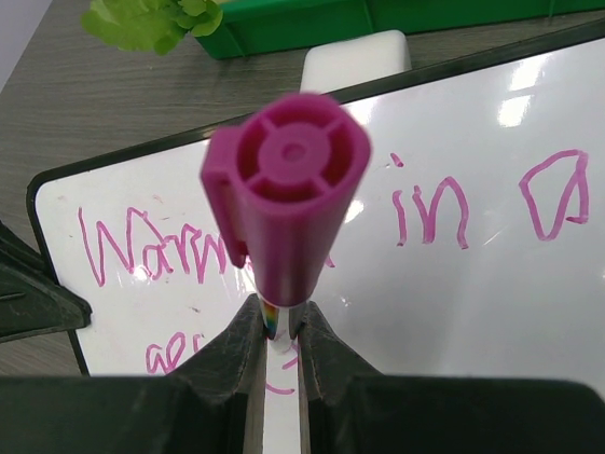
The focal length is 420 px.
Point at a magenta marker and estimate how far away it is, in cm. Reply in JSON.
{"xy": [280, 177], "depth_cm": 4.7}
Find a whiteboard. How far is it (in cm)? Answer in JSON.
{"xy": [481, 256], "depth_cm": 15.5}
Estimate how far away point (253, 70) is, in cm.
39.4
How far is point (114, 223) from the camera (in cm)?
20.9
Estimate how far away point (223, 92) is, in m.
0.401
